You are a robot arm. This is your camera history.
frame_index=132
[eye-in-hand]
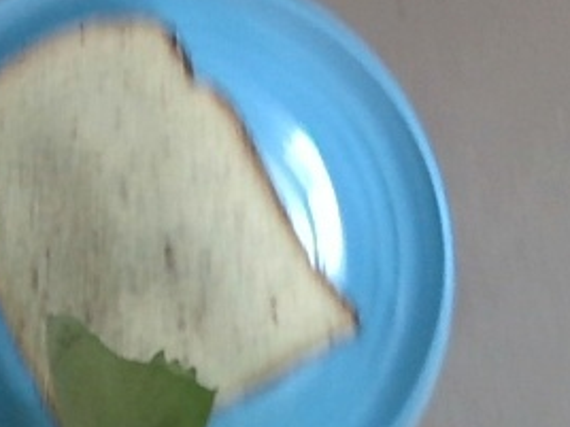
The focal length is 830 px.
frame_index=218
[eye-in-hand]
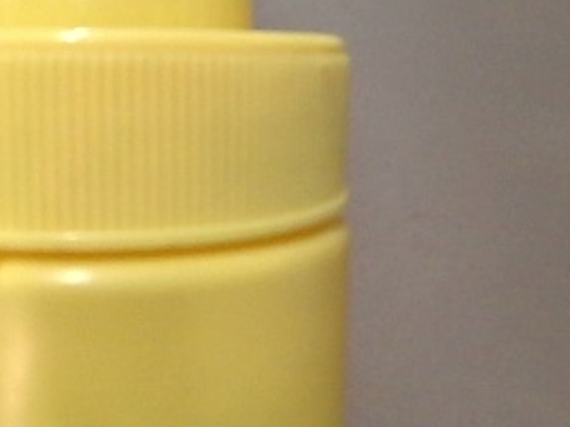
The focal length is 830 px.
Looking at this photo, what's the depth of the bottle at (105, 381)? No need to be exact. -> 7 cm
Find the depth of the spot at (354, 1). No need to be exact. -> 60 cm
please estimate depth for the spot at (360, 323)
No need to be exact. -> 39 cm
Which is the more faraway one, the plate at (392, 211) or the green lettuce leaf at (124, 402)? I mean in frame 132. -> the plate
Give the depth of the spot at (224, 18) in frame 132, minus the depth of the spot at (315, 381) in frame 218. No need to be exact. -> 17 cm
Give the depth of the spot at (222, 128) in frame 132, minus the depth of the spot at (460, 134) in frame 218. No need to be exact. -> -22 cm
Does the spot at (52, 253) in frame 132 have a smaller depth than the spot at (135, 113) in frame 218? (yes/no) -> no
